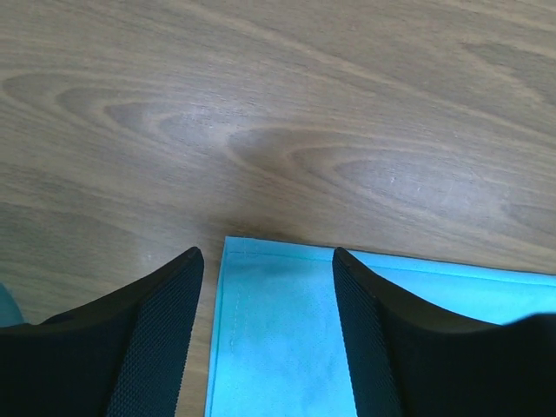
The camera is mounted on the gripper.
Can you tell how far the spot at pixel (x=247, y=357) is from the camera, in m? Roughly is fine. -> I'd estimate 0.19 m.
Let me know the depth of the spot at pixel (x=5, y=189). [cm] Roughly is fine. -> About 17 cm.
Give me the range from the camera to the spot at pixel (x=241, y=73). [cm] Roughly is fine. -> I'd estimate 17 cm.
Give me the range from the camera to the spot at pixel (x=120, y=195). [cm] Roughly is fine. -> Close to 18 cm.
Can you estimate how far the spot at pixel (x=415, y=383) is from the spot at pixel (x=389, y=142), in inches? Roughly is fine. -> I'd say 5 in.
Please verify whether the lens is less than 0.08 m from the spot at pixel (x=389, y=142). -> nope
